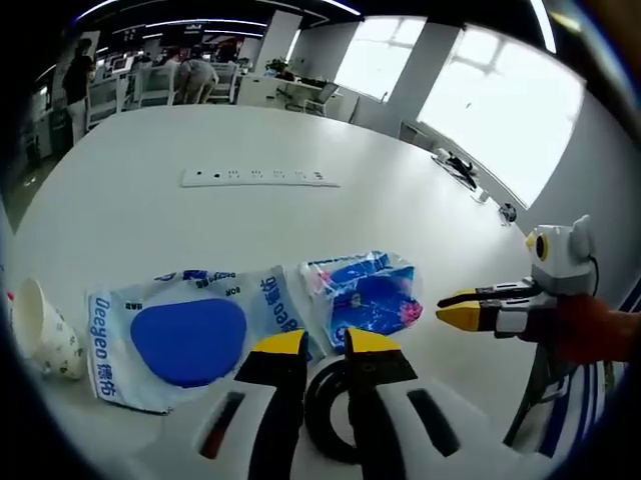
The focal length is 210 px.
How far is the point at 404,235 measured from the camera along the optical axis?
0.364 meters

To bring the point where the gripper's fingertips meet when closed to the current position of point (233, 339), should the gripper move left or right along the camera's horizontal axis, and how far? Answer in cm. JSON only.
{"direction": "left", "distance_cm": 7.4}

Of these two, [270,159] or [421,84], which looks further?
[421,84]

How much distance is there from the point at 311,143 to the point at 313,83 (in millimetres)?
3151

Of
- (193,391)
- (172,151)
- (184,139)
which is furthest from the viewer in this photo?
(184,139)

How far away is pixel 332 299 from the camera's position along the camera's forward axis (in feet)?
0.590

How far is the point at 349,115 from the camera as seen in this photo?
2.989 metres

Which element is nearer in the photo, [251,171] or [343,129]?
[251,171]

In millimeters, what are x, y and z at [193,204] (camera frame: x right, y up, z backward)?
(-182, 47, -246)

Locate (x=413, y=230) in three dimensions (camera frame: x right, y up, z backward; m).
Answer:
(0.169, 0.016, -0.388)

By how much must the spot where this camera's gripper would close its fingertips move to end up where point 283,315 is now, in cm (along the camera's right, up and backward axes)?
(-3.3, -1.4, -4.3)

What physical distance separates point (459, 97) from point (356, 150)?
2317mm

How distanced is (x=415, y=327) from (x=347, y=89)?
3884mm

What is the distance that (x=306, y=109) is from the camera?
258.1 centimetres

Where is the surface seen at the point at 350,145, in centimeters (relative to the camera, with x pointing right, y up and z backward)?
(7.7, 30.6, -64.5)

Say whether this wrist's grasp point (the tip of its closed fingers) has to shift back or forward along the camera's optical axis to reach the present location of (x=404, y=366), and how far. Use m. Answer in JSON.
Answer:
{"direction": "back", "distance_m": 0.058}

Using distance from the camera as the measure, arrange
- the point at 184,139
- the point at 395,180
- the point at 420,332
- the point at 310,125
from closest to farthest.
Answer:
the point at 420,332, the point at 184,139, the point at 395,180, the point at 310,125

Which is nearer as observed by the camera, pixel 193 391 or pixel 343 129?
pixel 193 391

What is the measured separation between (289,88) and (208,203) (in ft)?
11.141

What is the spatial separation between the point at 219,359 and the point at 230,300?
58 mm

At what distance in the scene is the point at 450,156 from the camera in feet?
4.194

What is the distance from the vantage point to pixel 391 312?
0.225 meters

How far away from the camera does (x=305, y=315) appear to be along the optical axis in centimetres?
19.6

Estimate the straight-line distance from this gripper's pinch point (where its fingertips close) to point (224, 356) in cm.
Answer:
8.9

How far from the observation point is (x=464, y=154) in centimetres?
185.0

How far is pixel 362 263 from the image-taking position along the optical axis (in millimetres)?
267

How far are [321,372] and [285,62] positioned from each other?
12.647ft
